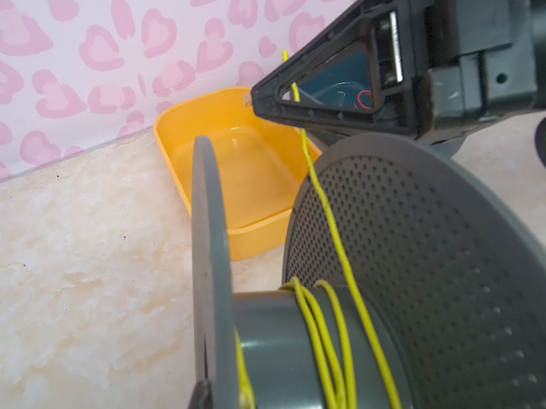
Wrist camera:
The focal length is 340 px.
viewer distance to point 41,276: 36.2 cm.
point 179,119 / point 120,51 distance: 13.9 cm.
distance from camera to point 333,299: 12.6 cm.
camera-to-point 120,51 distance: 48.5 cm.
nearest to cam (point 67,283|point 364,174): Point 364,174.
